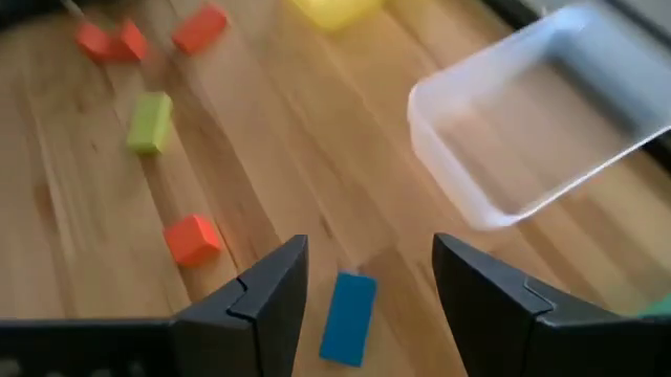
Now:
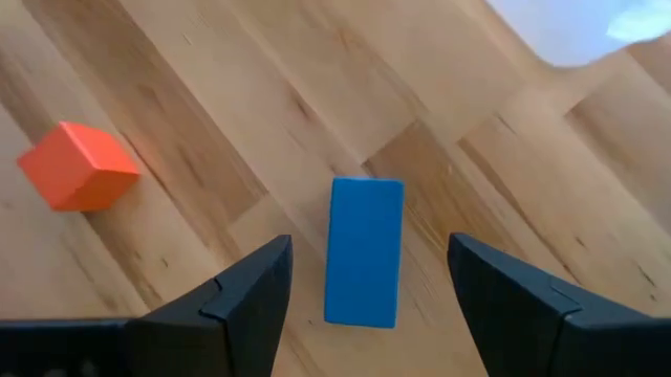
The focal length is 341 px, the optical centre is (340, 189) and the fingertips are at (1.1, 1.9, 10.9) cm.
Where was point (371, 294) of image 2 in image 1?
[350, 342]
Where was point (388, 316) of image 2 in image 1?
[358, 358]
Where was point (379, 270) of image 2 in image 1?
[356, 328]
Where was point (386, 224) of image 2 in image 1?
[364, 302]
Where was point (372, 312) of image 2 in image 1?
[349, 354]
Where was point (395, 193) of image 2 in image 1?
[372, 285]
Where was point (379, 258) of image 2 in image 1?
[357, 321]
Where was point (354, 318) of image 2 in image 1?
[338, 356]
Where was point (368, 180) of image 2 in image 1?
[358, 276]
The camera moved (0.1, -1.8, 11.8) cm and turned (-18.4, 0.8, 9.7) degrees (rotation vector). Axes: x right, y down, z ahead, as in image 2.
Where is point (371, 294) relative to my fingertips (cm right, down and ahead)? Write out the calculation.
Same point in image 1: (350, 342)
Lens distortion: small
Without the rotation = (350, 342) rotated by (18.4, -0.8, -9.7) degrees = (359, 221)
Parallax in y = 221 - 294 = -73 px
Pixels from centre = 221 - 189 = 32 px
Depth = (focal length · move down - pixels from centre · move ahead) / parallax = (341 · (-1.8) - 32 · 11.8) / (-73) = (-613.8 - 377.6) / (-73) = -991.4 / (-73) = 13.6 cm
Right of the camera = (x - centre x) · depth / focal length = (371 - 340) · 13.6 / 341 = 1.2 cm
Down from the camera = (y - centre y) · depth / focal length = (294 - 189) · 13.6 / 341 = 4.2 cm
From the fingertips = (right, down, depth) - fingertips = (1.2, 4.2, 13.6) - (1.1, 1.9, 10.9) = (0.1, 2.3, 2.7) cm
Between the fingers? no
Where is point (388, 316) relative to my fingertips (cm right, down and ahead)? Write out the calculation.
Same point in image 1: (358, 358)
Lens distortion: small
Without the rotation = (358, 358) rotated by (18.4, -0.8, -9.7) degrees = (369, 233)
Parallax in y = 233 - 316 = -83 px
Pixels from centre = 233 - 189 = 44 px
Depth = (focal length · move down - pixels from centre · move ahead) / parallax = (341 · (-1.8) - 44 · 11.8) / (-83) = (-613.8 - 519.2) / (-83) = -1133 / (-83) = 13.7 cm
Right of the camera = (x - centre x) · depth / focal length = (388 - 340) · 13.7 / 341 = 1.9 cm
Down from the camera = (y - centre y) · depth / focal length = (316 - 189) · 13.7 / 341 = 5.1 cm
From the fingertips = (right, down, depth) - fingertips = (1.9, 5.1, 13.7) - (1.1, 1.9, 10.9) = (0.8, 3.2, 2.8) cm
Between the fingers? no
